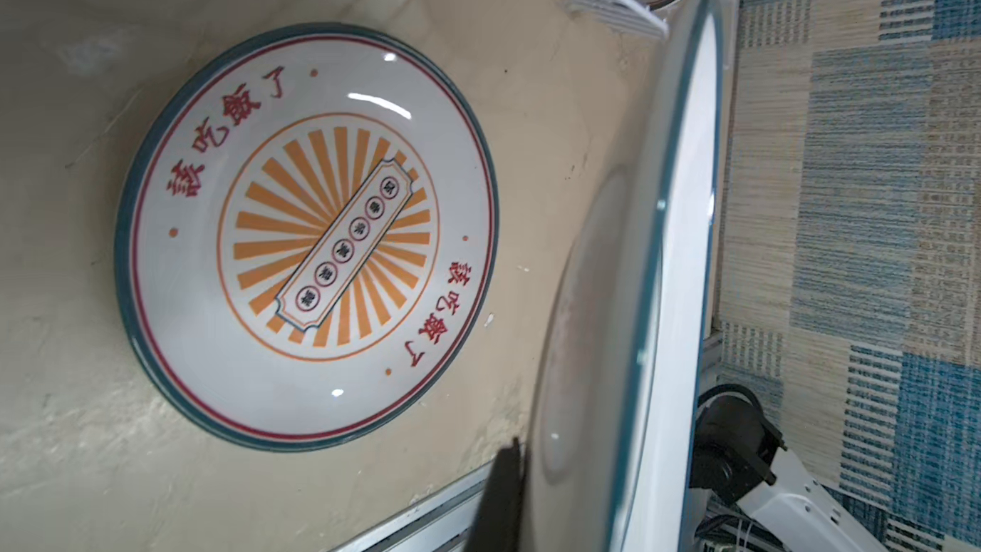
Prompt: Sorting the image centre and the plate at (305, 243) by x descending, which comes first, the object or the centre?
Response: The centre

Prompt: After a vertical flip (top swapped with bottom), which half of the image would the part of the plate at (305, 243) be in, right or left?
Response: Left

